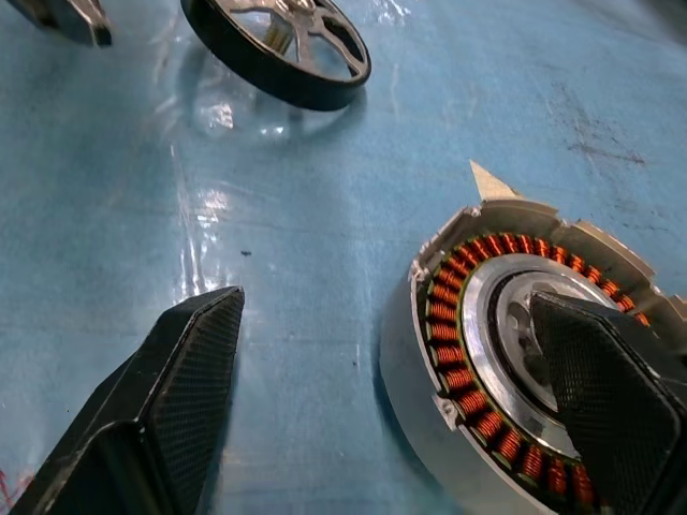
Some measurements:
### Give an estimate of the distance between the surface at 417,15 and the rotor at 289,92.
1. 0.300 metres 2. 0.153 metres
2

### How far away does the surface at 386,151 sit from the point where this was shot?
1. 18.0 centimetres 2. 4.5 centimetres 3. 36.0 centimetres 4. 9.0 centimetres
1

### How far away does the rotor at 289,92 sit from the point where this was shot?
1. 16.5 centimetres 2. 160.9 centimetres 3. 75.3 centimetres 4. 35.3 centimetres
1

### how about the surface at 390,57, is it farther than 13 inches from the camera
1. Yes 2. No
2

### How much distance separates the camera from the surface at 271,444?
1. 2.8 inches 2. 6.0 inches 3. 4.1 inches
3

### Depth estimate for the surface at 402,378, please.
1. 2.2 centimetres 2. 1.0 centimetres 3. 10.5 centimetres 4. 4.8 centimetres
3

